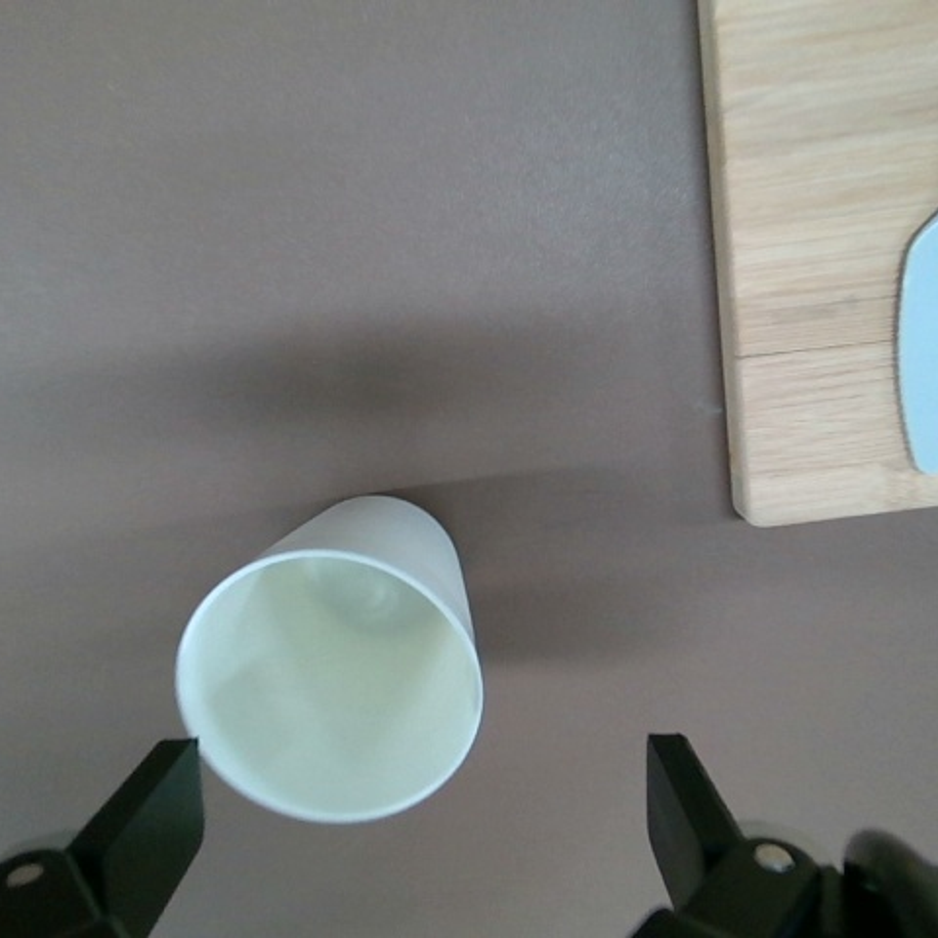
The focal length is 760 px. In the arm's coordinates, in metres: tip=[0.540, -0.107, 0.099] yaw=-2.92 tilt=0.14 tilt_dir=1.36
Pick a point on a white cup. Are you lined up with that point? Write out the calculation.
White cup: pixel (327, 682)
Where the gripper would land: (455, 576)
Gap right in the picture ≈ -0.036 m
Gap up in the picture ≈ -0.020 m
Picture right, in the arm's axes = (cos(yaw), sin(yaw)) = (cos(-2.92), sin(-2.92)) = (-0.976, -0.220)
Picture up, in the arm's axes = (-sin(yaw), cos(yaw)) = (0.220, -0.976)
Move = gap right * picture right + gap up * picture up = -0.036 * (-0.976, -0.220) + (-0.020) * (0.220, -0.976) = (0.031, 0.027) m
New position = tip + move = (0.540, -0.107) + (0.031, 0.027) = (0.571, -0.080) m
Length of the move = sqrt(0.031^2 + 0.027^2) = 0.041 m
Lined up (within 0.02 m)? 0.041 >= 0.02, so no
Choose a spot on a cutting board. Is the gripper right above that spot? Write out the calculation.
Cutting board: pixel (835, 96)
Where the gripper would land: (455, 576)
Gap right in the picture ≈ 0.110 m
Gap up in the picture ≈ 0.148 m
Picture right, in the arm's axes = (cos(yaw), sin(yaw)) = (cos(-2.92), sin(-2.92)) = (-0.976, -0.220)
Picture up, in the arm's axes = (-sin(yaw), cos(yaw)) = (0.220, -0.976)
Move = gap right * picture right + gap up * picture up = 0.110 * (-0.976, -0.220) + 0.148 * (0.220, -0.976) = (-0.075, -0.169) m
New position = tip + move = (0.540, -0.107) + (-0.075, -0.169) = (0.465, -0.276) m
Length of the move = sqrt((-0.075)^2 + (-0.169)^2) = 0.185 m
Lined up (within 0.02 m)? 0.185 >= 0.02, so no
